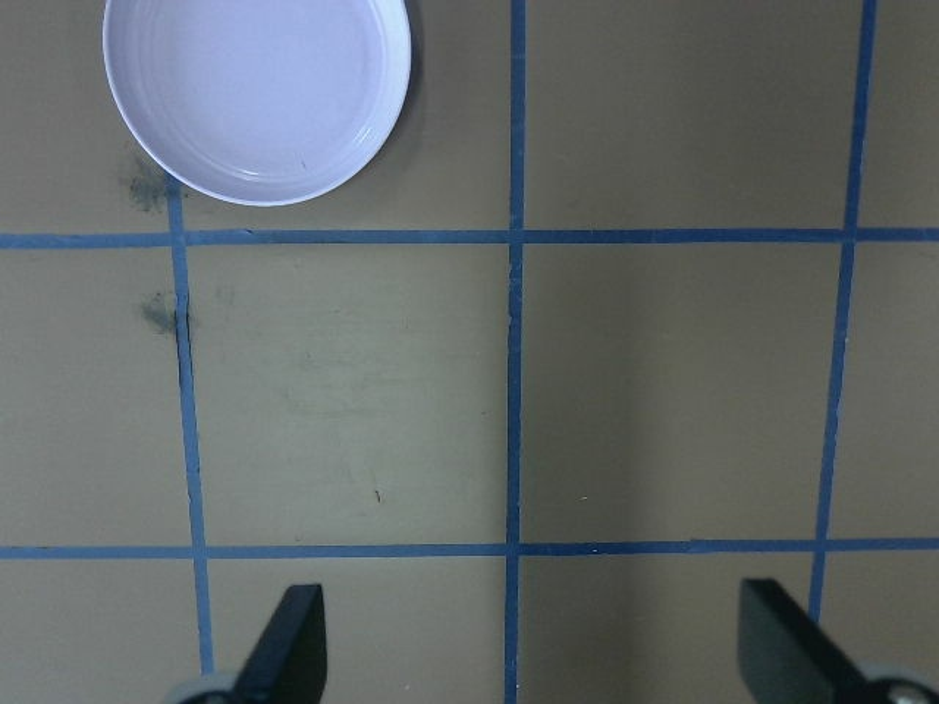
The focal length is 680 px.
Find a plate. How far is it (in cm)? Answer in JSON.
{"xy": [261, 101], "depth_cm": 46.6}
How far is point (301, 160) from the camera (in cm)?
47.0
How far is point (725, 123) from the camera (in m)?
0.477
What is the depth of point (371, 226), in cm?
48.5
